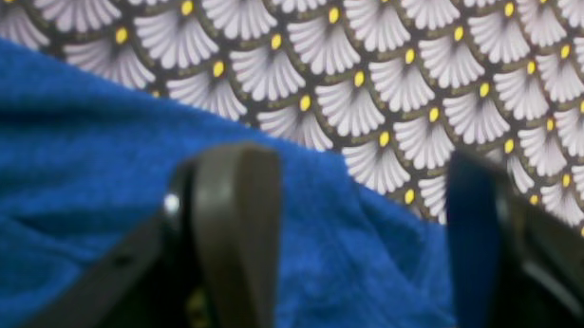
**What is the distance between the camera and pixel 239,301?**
about 93mm

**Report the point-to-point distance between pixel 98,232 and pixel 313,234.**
about 81mm

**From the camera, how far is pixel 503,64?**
about 239mm

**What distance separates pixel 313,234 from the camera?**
about 212mm

